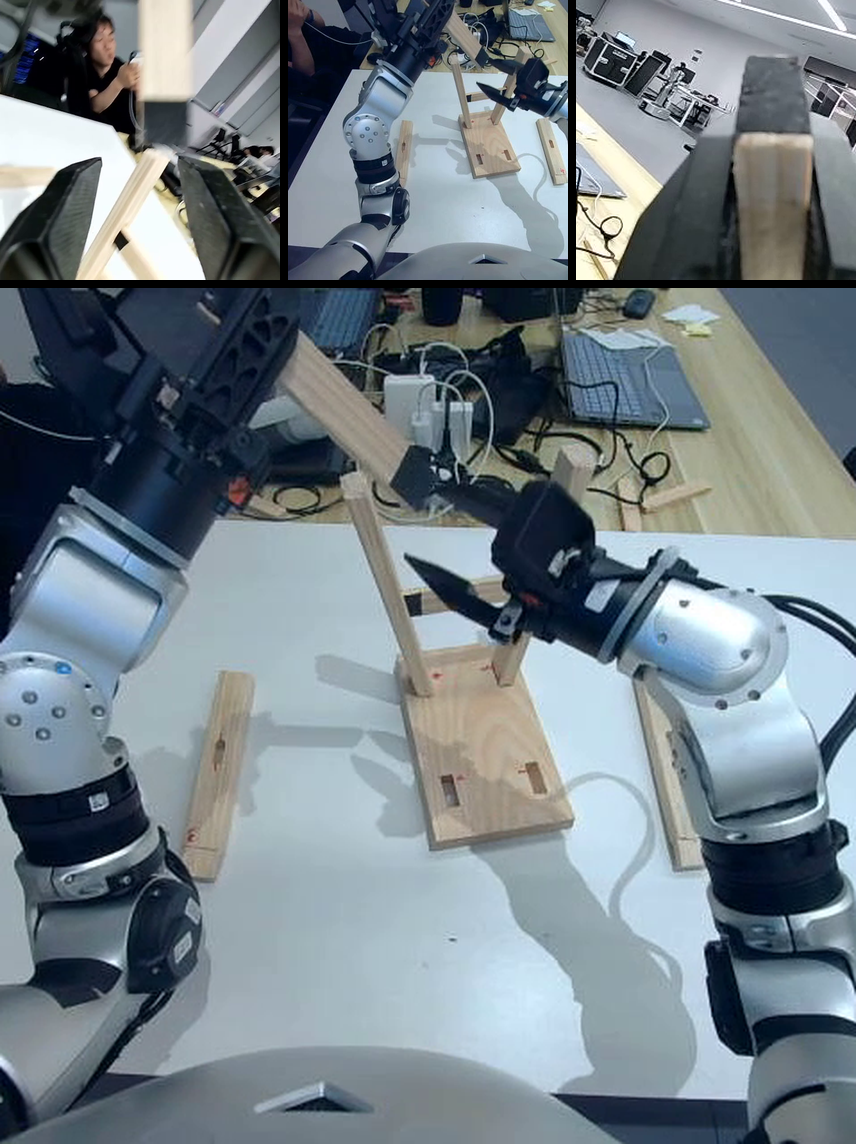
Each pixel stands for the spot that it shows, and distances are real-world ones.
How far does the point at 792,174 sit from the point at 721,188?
0.044 feet

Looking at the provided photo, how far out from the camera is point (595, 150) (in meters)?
1.198

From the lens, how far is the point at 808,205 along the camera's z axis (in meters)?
0.065

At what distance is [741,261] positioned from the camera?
0.070 meters

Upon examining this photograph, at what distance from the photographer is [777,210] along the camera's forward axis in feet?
0.215

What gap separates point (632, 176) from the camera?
113.7cm

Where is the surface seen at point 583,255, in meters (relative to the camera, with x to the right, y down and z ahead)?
(-0.224, 0.199, 0.656)

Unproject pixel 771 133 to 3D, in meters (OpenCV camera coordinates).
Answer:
(0.010, -0.001, 0.061)

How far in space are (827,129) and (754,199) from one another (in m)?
0.024

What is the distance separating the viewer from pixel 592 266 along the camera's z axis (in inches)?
25.38

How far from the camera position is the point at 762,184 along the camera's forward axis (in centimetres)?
6.4

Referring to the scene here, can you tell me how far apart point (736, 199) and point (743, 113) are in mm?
17

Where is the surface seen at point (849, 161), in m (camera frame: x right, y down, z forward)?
(0.027, 0.004, 0.065)

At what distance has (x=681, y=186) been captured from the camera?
0.217ft

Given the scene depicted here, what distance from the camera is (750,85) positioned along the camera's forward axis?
2.96 inches
